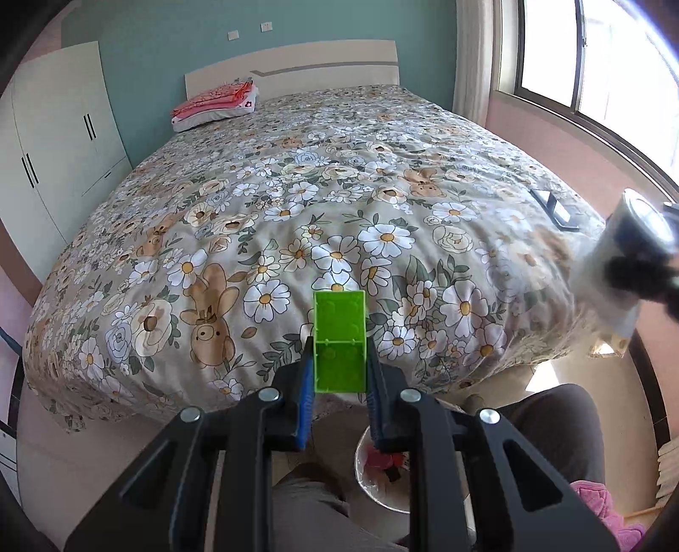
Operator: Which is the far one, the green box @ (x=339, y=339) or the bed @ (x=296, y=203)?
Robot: The bed.
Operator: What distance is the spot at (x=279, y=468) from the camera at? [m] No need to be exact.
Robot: 0.59 m.
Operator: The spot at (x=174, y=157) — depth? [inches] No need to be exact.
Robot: 39 in.
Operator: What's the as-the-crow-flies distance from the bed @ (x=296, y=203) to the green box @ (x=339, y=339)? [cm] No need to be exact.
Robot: 43 cm.
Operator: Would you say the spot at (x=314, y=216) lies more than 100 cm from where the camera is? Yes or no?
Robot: No.
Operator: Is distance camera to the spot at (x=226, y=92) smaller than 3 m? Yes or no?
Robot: Yes.
